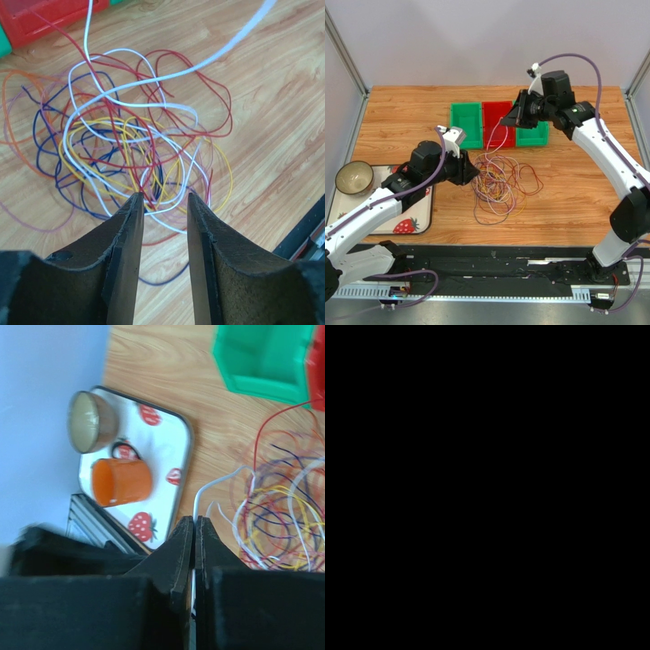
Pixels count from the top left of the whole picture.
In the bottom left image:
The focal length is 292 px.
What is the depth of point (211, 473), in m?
0.466
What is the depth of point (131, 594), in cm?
3.3
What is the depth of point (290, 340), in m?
0.360
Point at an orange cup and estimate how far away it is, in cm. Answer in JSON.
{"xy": [121, 483], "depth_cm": 50.7}
